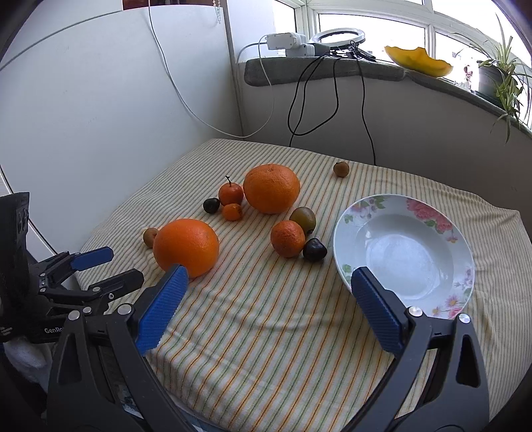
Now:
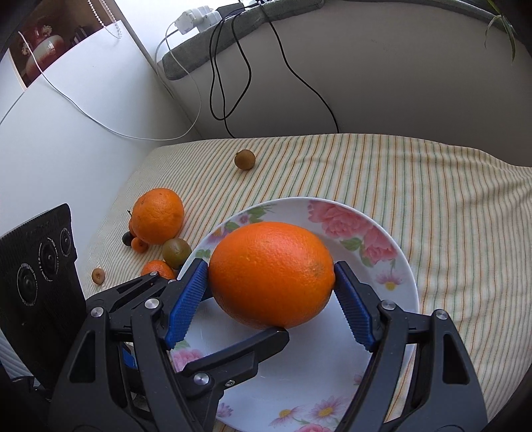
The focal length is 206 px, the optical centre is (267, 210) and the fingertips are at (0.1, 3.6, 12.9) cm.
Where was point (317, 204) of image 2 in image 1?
[411, 201]
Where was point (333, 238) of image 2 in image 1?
[420, 220]
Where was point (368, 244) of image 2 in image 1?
[438, 223]
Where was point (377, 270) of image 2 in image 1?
[445, 235]
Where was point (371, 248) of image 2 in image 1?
[440, 225]
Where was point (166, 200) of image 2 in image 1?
[290, 175]
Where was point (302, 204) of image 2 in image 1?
[403, 200]
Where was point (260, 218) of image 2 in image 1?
[381, 203]
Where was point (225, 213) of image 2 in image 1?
[334, 201]
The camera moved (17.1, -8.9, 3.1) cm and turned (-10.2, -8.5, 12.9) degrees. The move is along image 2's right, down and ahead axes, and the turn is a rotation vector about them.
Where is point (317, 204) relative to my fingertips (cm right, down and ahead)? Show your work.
In image 1: (411, 201)
Lens distortion: too large to triangulate
Depth ≈ 15.1 cm
Right of the camera = (x - centre x) × depth / focal length = (317 - 267) × 15.1 / 206 = 3.7 cm
Down from the camera = (y - centre y) × depth / focal length = (204 - 210) × 15.1 / 206 = -0.4 cm
From the fingertips = (right, down, depth) - fingertips = (3.7, -0.4, 15.1) - (0.1, 3.6, 12.9) = (3.6, -4.0, 2.2) cm
Would closing now pinch that exact spot? no
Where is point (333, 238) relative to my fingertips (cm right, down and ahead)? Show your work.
In image 1: (420, 220)
Lens distortion: too large to triangulate
Depth ≈ 14.2 cm
Right of the camera ≈ 4.8 cm
Down from the camera ≈ 2.0 cm
From the fingertips = (right, down, depth) - fingertips = (4.8, 2.0, 14.2) - (0.1, 3.6, 12.9) = (4.7, -1.6, 1.3) cm
Would closing now pinch that exact spot? no
